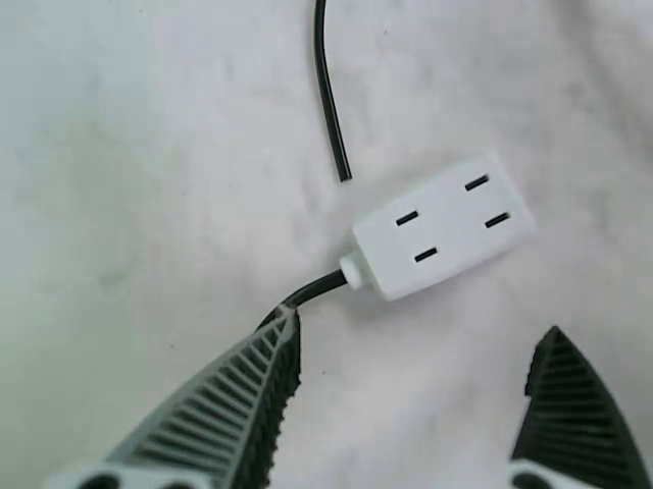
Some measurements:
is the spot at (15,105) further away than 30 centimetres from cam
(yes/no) no
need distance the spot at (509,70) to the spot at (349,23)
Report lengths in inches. about 2.1 inches
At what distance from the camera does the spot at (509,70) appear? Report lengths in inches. about 5.7 inches
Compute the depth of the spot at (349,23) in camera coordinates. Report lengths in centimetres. about 15.6 centimetres
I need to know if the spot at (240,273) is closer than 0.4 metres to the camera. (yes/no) yes
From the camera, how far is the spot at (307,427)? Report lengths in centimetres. about 15.3 centimetres
